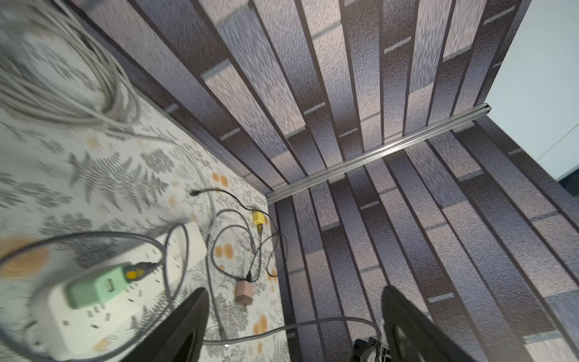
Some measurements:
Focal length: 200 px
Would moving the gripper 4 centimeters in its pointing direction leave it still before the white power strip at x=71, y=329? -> yes
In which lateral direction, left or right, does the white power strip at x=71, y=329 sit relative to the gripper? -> From what I can see, left.
